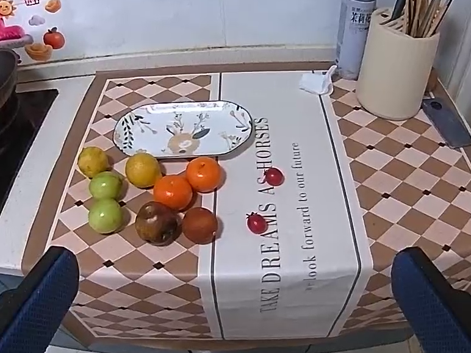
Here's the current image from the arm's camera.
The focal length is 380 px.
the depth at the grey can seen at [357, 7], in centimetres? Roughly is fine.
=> about 75 centimetres
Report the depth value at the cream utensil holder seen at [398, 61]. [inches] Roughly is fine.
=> about 27 inches
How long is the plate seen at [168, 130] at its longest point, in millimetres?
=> about 286 millimetres
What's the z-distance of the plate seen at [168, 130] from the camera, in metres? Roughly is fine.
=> about 0.77 metres
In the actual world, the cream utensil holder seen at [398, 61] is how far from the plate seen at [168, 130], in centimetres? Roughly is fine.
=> about 48 centimetres
